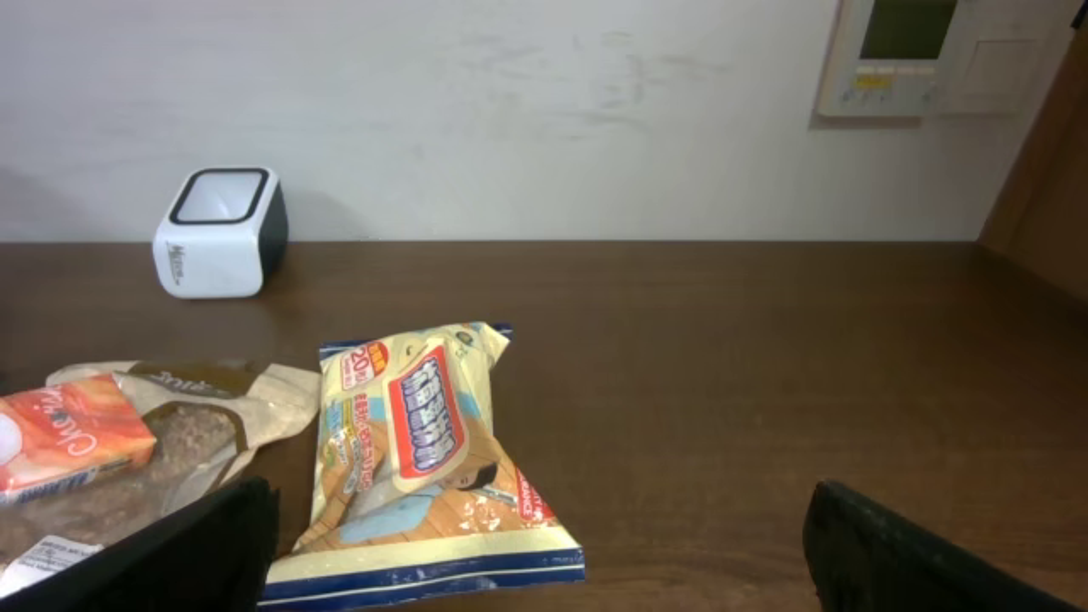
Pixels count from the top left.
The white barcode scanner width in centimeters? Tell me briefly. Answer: 11.8 centimeters wide.
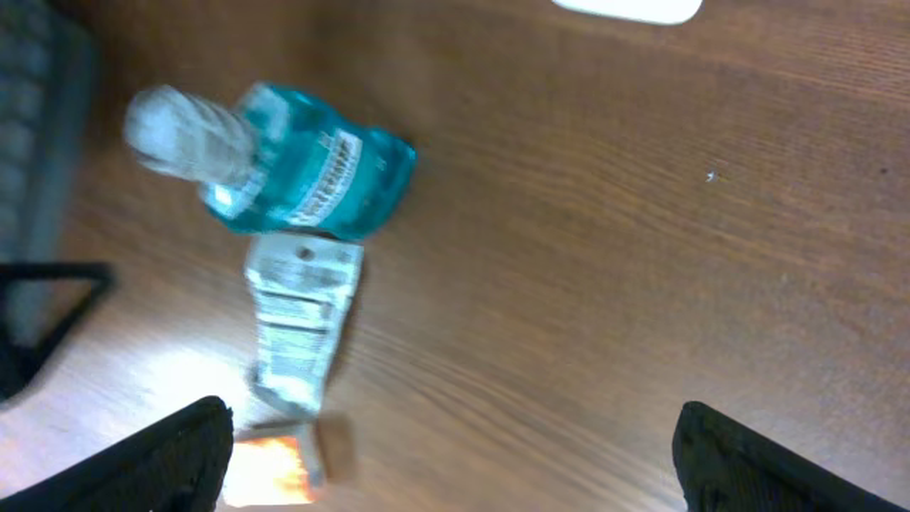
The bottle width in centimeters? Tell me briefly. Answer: 7.0 centimeters wide.
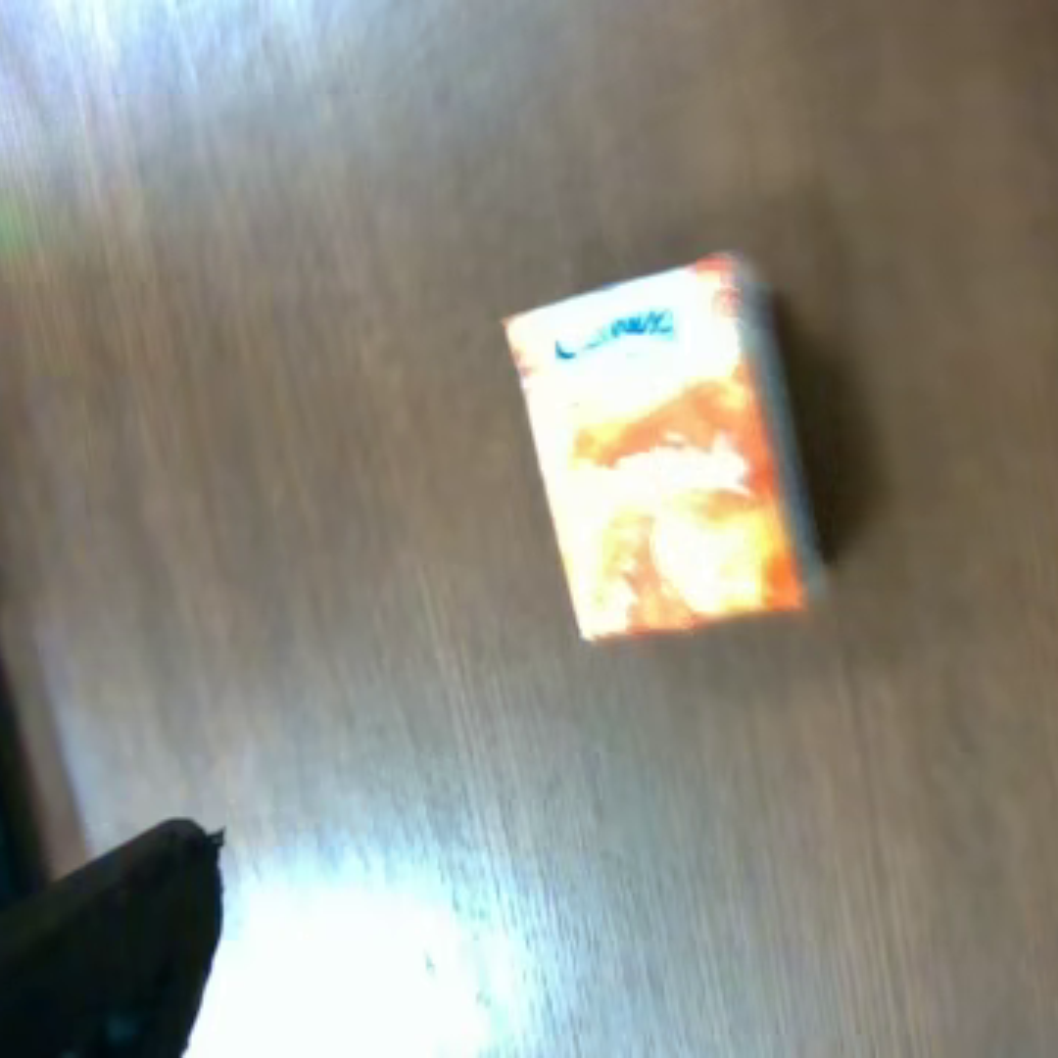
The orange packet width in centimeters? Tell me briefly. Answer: 5.3 centimeters wide.
